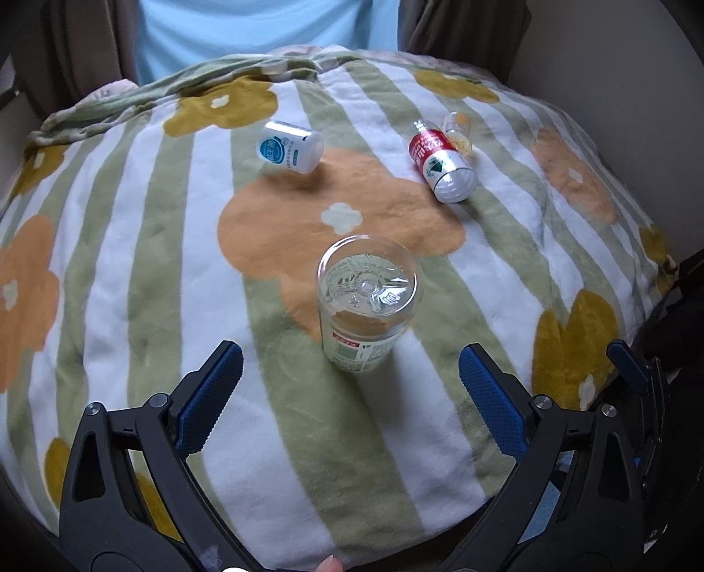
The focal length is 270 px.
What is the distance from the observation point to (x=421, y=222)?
0.30 meters

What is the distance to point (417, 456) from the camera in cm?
17.3

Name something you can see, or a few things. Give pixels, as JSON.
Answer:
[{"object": "blanket", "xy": [109, 273]}]

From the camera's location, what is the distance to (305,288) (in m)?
0.25

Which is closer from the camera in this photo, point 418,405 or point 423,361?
point 418,405

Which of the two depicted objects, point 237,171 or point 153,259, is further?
point 237,171

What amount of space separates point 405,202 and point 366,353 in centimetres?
21.0

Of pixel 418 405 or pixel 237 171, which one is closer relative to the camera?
pixel 418 405

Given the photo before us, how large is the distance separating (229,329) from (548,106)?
3.094 ft

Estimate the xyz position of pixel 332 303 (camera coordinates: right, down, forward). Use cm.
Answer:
(-1.0, 1.7, 13.8)

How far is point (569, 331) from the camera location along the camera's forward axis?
0.24m

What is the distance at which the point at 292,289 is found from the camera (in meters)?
0.25

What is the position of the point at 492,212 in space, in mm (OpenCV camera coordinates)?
(190, -78, 327)

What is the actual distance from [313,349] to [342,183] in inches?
8.39

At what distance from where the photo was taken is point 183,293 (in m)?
0.23

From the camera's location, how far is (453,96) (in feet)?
1.62

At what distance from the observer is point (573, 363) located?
219 millimetres

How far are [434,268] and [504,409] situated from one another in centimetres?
21.0
